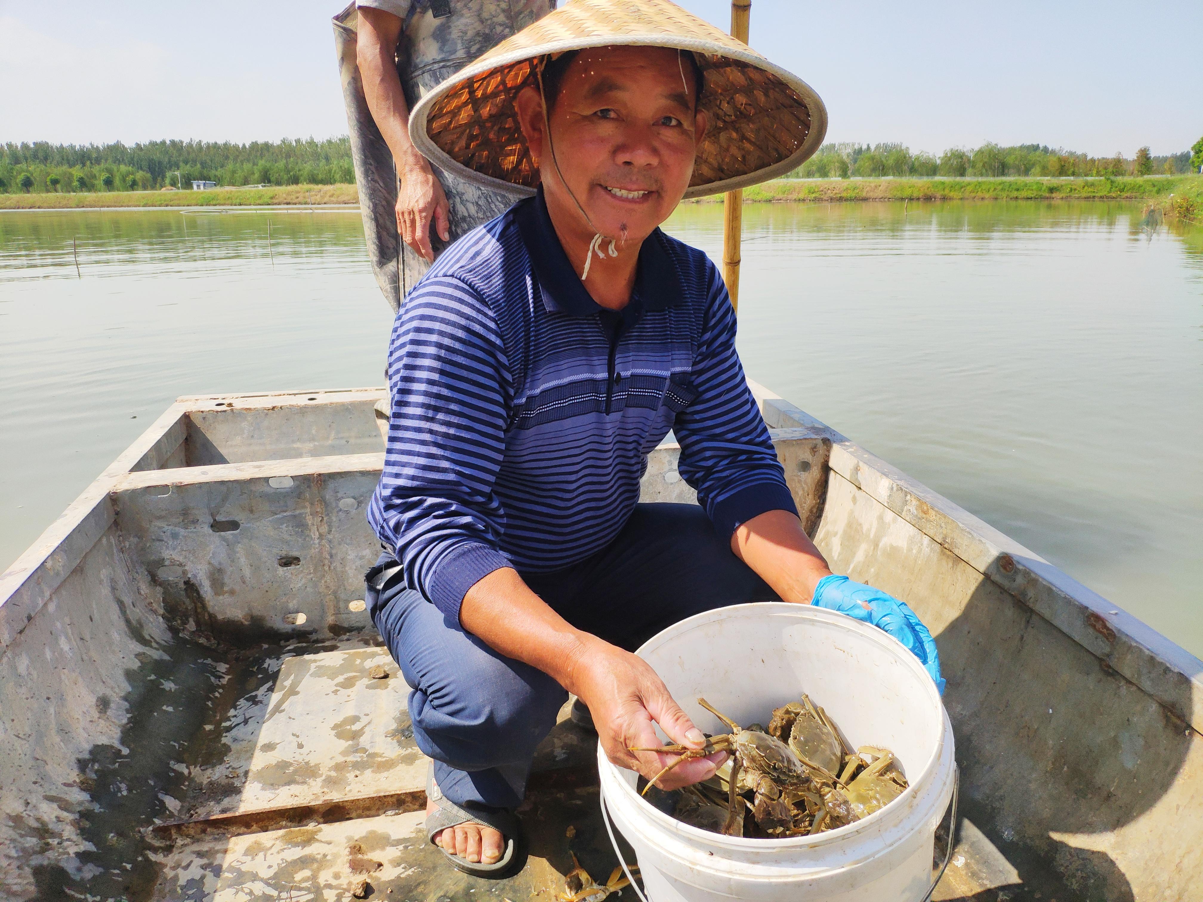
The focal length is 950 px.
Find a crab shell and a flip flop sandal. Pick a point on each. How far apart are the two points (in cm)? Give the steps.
Crab shell: at (770, 758), depth ≈ 104.3 cm
Flip flop sandal: at (472, 817), depth ≈ 126.1 cm
Gap in the image plane ≈ 38.6 cm
Depth gap = 126.1 − 104.3 = 21.8 cm
Distance = √(gap in the image plane² + depth gap²) = √(38.6² + 21.8²) = 44.3 cm
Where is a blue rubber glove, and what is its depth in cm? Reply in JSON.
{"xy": [881, 617], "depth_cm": 110.7}
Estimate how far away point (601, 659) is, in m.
0.969
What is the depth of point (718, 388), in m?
1.376
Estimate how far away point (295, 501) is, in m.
1.684
